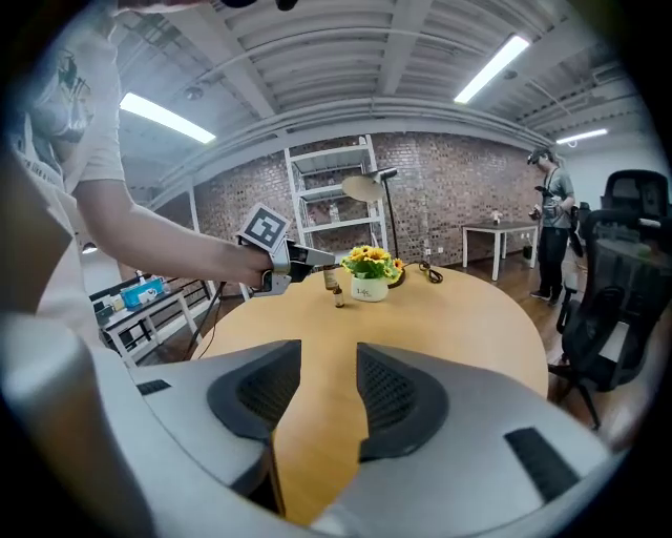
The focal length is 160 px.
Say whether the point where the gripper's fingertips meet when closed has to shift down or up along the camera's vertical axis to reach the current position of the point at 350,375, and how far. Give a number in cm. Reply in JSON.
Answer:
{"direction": "down", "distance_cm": 15.4}

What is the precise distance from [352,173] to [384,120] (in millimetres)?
1103

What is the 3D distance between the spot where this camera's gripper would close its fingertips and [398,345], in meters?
0.275

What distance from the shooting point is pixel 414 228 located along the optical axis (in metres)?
2.321

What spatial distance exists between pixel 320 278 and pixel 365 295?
1.204 ft

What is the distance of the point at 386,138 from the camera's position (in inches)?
80.45

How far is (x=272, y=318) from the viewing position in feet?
1.643

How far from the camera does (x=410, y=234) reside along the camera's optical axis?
2349mm

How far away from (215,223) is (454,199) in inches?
166.53

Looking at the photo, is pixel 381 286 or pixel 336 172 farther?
pixel 336 172

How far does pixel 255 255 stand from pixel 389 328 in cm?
34.0

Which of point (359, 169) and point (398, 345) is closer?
point (398, 345)

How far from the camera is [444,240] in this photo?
7.568 ft

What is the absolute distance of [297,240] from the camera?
8.169 feet

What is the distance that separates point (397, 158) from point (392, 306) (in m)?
2.551

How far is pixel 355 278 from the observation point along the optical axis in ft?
1.724

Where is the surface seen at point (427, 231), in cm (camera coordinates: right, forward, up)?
(152.9, 230.8, 50.3)

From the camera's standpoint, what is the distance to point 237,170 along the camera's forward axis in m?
2.292

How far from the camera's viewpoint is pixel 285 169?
7.448 ft

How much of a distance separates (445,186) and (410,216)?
841 mm

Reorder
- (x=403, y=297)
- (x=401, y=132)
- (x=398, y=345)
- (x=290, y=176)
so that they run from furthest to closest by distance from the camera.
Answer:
(x=401, y=132)
(x=290, y=176)
(x=403, y=297)
(x=398, y=345)

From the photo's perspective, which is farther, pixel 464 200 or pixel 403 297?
pixel 464 200

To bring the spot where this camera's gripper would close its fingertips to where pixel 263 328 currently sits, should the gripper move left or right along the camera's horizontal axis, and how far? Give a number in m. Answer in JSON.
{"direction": "left", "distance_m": 0.212}

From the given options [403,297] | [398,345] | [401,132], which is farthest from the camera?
[401,132]

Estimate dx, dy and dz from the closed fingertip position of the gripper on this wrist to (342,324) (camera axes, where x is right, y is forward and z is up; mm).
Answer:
(34, 312, -116)

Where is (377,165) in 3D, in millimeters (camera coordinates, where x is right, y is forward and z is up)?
(682, 2163, 1494)

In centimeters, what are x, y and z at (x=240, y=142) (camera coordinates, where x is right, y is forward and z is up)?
(-139.2, 185.2, 182.4)
